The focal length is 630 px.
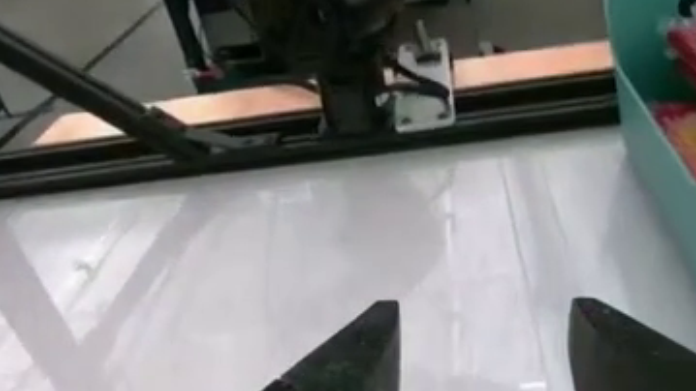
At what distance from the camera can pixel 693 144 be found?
0.351 meters

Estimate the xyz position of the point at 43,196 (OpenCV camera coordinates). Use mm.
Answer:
(-258, 2, 569)

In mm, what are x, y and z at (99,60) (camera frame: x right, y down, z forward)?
(-1222, -669, 3309)

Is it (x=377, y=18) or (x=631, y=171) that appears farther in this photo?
(x=377, y=18)

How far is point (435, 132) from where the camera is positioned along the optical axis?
0.499m

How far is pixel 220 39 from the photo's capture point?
2.667m

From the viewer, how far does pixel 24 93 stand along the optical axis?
335.8 centimetres

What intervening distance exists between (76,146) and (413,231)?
0.351 m

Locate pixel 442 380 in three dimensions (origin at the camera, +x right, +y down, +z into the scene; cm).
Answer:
(4.8, 9.3, 30.8)

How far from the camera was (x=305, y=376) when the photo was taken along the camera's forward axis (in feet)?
0.247

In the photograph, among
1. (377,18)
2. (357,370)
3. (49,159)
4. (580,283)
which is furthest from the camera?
(49,159)

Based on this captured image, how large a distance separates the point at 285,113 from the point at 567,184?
0.876 feet

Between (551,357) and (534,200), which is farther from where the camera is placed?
(534,200)

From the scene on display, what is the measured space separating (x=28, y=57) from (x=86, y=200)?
119 millimetres

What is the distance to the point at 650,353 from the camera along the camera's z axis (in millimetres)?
77

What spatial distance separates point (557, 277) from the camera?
0.350 metres

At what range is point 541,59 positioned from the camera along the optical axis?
603 mm

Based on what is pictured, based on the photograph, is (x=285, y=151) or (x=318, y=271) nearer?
(x=318, y=271)

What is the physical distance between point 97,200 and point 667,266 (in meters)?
0.439

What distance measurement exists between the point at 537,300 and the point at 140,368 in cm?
22.5

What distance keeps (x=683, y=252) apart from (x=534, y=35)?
2570 millimetres

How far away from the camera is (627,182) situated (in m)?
0.411

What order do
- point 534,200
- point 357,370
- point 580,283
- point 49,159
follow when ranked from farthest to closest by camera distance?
point 49,159
point 534,200
point 580,283
point 357,370
